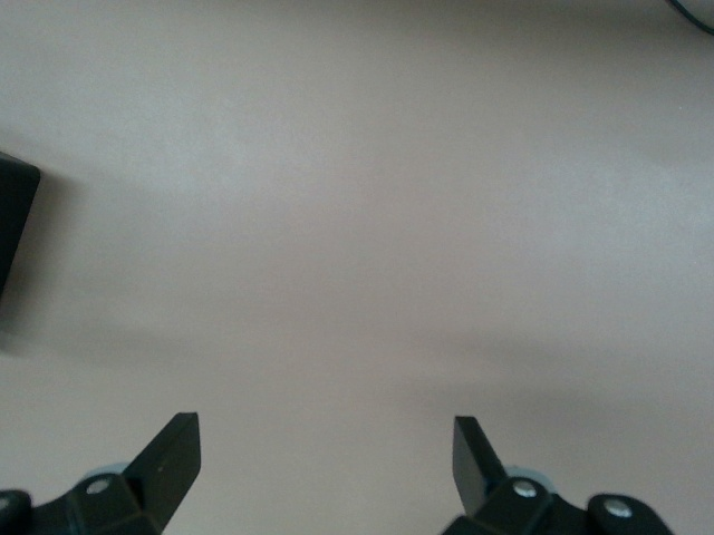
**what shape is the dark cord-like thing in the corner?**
It's a thin, slightly curved line.

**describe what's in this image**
A mostly bare, pale grey surface with two black gripper fingers at the bottom, part of a dark object at the left edge and a bit of dark cable in the top right corner.

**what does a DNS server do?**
Translates domain names into IP addresses.

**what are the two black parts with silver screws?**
They're the gripper's fingers.

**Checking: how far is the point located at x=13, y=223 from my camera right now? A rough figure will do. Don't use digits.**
fifty-three centimetres

